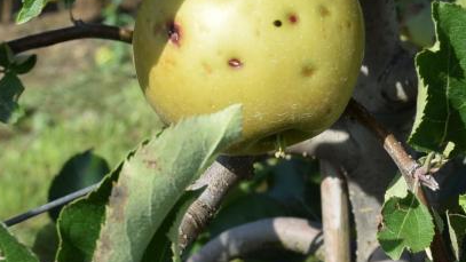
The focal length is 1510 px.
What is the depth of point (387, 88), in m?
0.568
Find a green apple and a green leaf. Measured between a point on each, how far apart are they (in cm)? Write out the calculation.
Green apple: pixel (251, 40), depth ≈ 44.1 cm
Green leaf: pixel (458, 86), depth ≈ 47.0 cm
Gap across the image ≈ 6.5 cm
Depth gap = 47.0 - 44.1 = 2.9 cm
Total distance = √(gap across the image² + depth gap²) = √(6.5² + 2.9²) = 7.1 cm
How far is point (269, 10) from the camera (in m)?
0.445
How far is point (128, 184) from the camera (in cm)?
40.7
